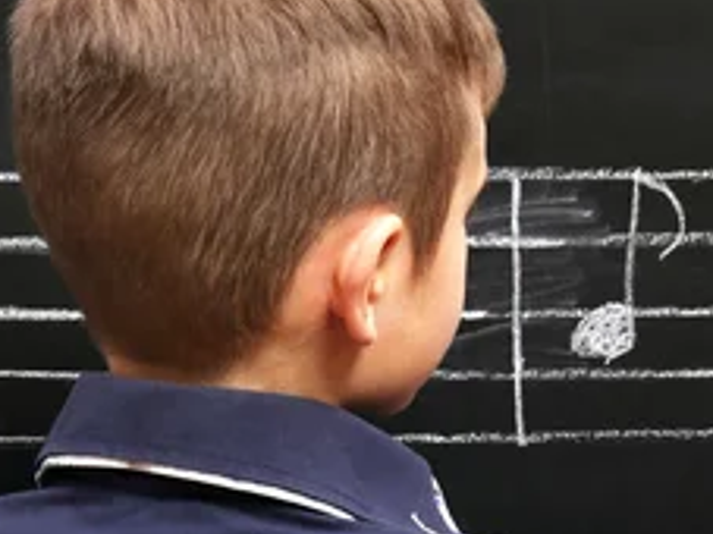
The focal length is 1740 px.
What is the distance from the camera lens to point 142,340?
815 mm

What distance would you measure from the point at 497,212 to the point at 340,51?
0.30 m

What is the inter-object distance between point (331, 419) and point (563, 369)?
306 millimetres

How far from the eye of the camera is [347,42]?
0.78 m

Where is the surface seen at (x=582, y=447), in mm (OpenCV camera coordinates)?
(139, 111, 1068)

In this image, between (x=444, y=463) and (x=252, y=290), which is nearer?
(x=252, y=290)

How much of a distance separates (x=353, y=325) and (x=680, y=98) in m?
0.35

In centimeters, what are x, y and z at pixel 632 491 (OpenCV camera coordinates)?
(17, 14, 107)

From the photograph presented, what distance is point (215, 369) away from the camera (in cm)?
81

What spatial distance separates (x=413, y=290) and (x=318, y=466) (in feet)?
0.32

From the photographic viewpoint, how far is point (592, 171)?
106cm

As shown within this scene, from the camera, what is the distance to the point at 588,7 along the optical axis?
3.46 ft

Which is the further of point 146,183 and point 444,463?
point 444,463

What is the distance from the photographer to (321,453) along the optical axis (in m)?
0.78

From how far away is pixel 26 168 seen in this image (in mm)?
821

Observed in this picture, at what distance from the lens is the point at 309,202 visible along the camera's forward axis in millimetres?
778

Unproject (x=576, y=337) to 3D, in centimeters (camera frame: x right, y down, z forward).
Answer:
(13, 4, 106)

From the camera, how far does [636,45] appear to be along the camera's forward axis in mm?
1054

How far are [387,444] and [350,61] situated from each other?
180 millimetres

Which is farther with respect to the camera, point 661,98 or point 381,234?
point 661,98

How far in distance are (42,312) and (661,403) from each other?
1.26 ft
